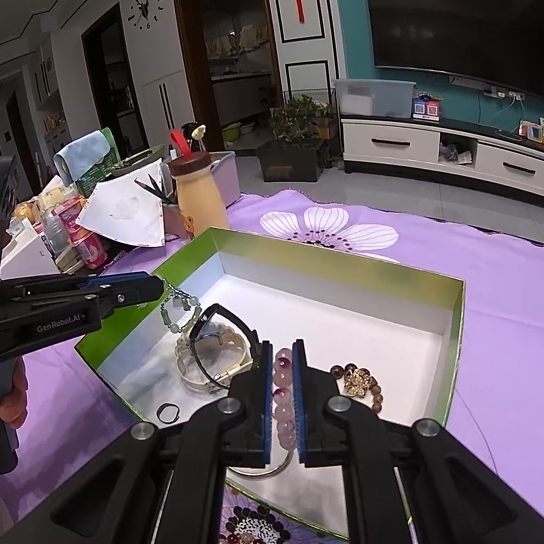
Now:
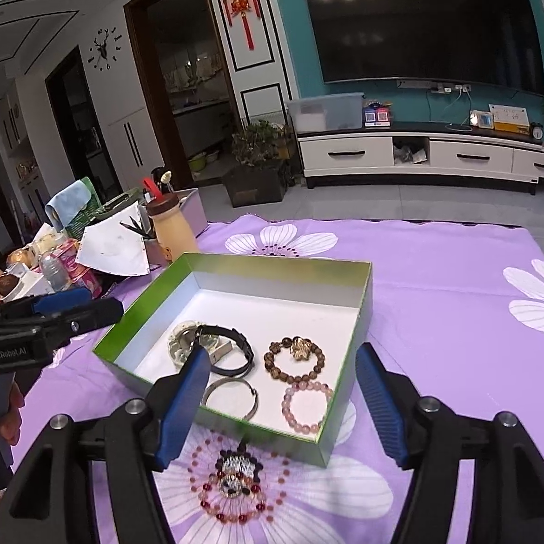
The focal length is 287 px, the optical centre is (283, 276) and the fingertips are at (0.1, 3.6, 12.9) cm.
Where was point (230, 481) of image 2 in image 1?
out of view
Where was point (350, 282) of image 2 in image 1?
[429, 301]
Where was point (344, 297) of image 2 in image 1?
[414, 316]
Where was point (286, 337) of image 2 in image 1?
[337, 364]
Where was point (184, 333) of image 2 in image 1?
[204, 335]
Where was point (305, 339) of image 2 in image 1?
[363, 370]
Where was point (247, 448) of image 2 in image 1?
[271, 510]
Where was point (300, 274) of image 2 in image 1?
[357, 276]
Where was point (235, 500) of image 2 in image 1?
out of view
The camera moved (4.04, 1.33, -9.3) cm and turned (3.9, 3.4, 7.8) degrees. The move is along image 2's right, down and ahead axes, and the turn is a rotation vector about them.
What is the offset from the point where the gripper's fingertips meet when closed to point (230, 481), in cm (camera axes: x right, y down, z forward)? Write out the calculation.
Match in image 1: out of view, so can't triangulate
Depth ≈ 20.8 cm
Right of the camera ≈ -4.9 cm
Down from the camera ≈ 18.6 cm
Offset = (right, down, depth) - fingertips = (-4.9, 18.6, 20.8) - (0.1, 3.6, 12.9) = (-5.0, 15.0, 7.9) cm
If I closed now, would that point be between the fingertips? no
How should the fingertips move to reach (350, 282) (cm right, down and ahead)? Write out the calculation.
Match in image 1: (429, 301)
Lens distortion: too large to triangulate
Depth ≈ 33.0 cm
Right of the camera = (x - centre x) × depth / focal length = (350 - 283) × 33.0 / 287 = 7.7 cm
Down from the camera = (y - centre y) × depth / focal length = (282 - 276) × 33.0 / 287 = 0.7 cm
Offset = (right, down, depth) - fingertips = (7.7, 0.7, 33.0) - (0.1, 3.6, 12.9) = (7.6, -2.9, 20.1) cm
If I closed now, would that point be between the fingertips? no
